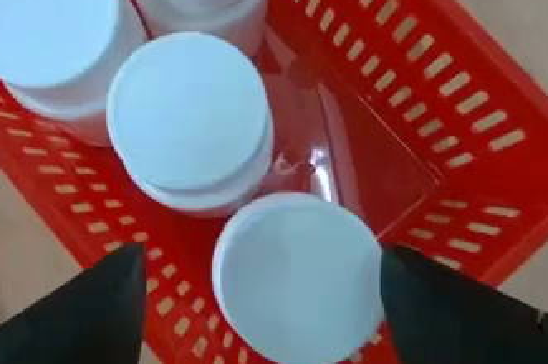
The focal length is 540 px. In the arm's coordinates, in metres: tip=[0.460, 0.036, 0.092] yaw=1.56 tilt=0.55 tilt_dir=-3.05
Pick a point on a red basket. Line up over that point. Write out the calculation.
Red basket: at (461, 134)
Spot straight below the gripper: (266, 267)
Gap right in the picture: about 0.061 m
Gap up in the picture: about 0.041 m
Picture right, in the arm's axes = (cos(yaw), sin(yaw)) = (cos(1.56), sin(1.56)) = (0.011, 1.000)
Picture up, in the arm's axes = (-sin(yaw), cos(yaw)) = (-1.000, 0.011)
Move = gap right * picture right + gap up * picture up = 0.061 * (0.011, 1.000) + 0.041 * (-1.000, 0.011) = (-0.040, 0.061) m
Target = tip + move = (0.460, 0.036) + (-0.040, 0.061) = (0.420, 0.097) m
Distance to move = sqrt((-0.040)^2 + 0.061^2) = 0.073 m
Lined up before moving (within 0.02 m)? 0.073 >= 0.02, so no
